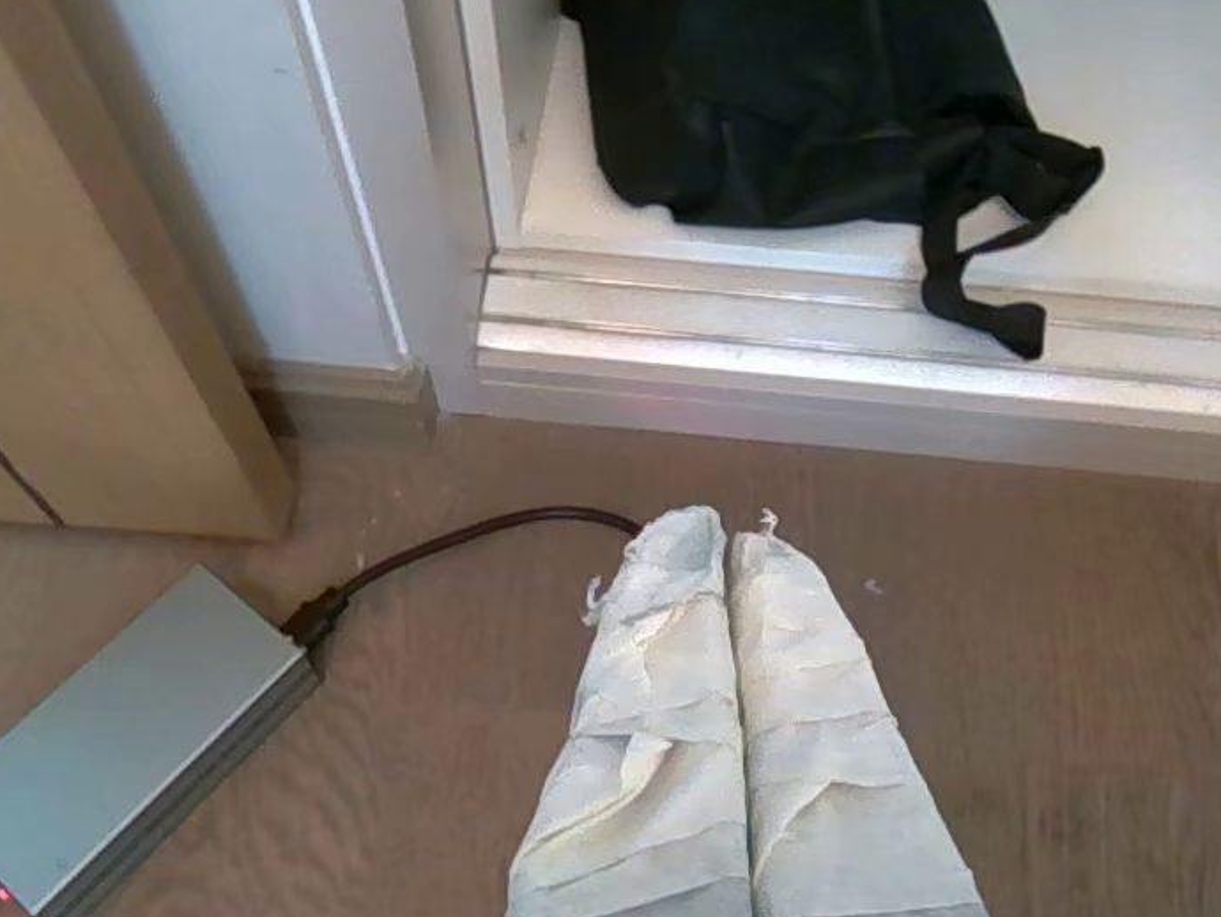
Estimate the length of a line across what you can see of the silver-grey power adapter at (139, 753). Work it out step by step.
Physical size ≈ 11.4 cm
Opposite edges: (70, 678), (191, 810)
Size in pixels = √((191 - 70)² + (810 - 678)²) = 179 px
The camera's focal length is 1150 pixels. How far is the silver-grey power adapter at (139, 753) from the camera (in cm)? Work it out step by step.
Depth = focal length × physical size / size in pixels = 1150 × 11.4 / 179 = 73.2 cm
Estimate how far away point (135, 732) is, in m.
0.71
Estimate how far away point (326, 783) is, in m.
0.75
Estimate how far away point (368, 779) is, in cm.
75.2
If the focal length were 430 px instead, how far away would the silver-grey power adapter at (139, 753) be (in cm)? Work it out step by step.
Depth = focal length × physical size / size in pixels = 430 × 11.4 / 179 = 27.4 cm
